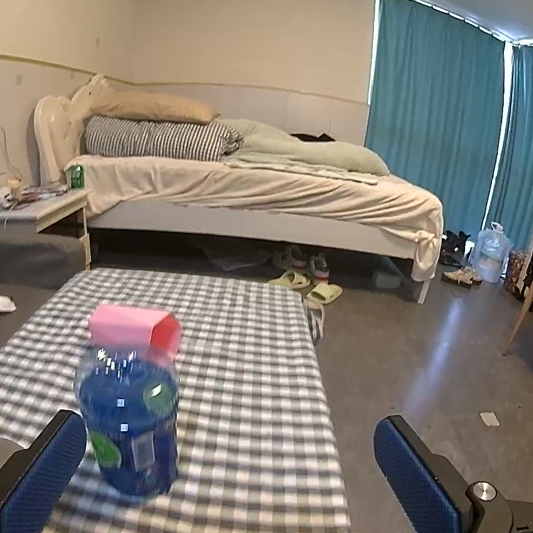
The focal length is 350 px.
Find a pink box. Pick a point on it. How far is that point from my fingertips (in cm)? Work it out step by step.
Where the fingertips would meet: at (235, 410), depth ≈ 12.9 cm
Pink box: at (114, 326), depth ≈ 36.4 cm
Ahead = object depth - fingertip depth = 36.4 - 12.9 = 23.5 cm
Right of the fingertips ≈ -13.0 cm
Down from the fingertips ≈ -2.4 cm
Straight-line distance = sqrt(ahead^2 + right^2 + down^2) = sqrt(23.5^2 + (-13.0)^2 + (-2.4)^2) = 27.0 cm
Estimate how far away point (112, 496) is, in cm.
23.6
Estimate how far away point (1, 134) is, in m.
1.154
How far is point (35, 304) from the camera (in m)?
0.856
